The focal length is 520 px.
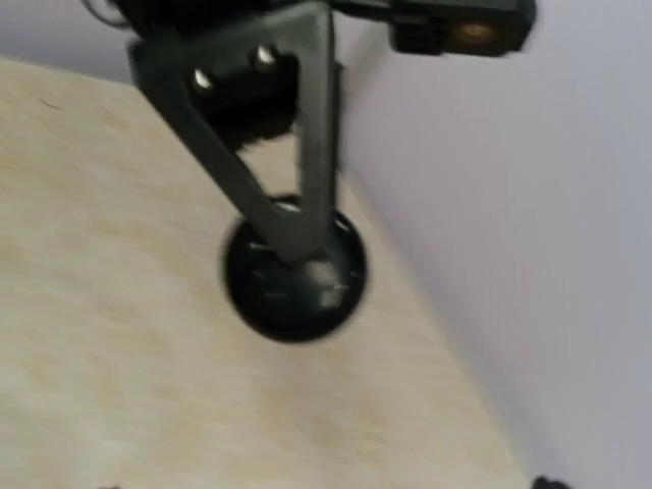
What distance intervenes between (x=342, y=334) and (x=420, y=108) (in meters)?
0.435

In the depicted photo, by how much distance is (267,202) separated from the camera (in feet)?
0.527

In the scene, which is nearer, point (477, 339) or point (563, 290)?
point (563, 290)

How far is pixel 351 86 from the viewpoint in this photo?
0.925 m

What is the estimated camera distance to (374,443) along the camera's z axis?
49.9 cm

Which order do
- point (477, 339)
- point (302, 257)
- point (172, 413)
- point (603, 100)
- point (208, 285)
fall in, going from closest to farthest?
point (302, 257)
point (172, 413)
point (208, 285)
point (603, 100)
point (477, 339)

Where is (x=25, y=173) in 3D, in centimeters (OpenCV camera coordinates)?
(-30.0, -7.2, 48.4)

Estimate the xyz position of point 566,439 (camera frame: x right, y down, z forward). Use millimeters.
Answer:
(315, 250, 605)

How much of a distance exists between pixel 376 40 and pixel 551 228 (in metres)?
0.454

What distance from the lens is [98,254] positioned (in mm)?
472

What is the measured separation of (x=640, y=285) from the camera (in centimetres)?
55.6

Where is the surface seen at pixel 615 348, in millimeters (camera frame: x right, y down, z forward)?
(357, 126, 572)

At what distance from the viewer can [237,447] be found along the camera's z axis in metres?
0.416

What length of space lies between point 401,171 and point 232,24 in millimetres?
728

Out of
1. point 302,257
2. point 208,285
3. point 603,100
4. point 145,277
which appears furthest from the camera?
point 603,100

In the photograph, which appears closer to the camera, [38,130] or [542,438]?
[38,130]

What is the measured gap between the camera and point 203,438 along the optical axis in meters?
0.405

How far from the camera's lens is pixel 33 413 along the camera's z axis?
34.0cm

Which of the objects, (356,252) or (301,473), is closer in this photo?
(356,252)

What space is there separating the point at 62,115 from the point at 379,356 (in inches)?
18.60

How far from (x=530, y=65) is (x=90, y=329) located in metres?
0.650

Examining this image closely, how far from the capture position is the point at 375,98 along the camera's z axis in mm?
919

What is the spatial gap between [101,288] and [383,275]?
1.293 feet
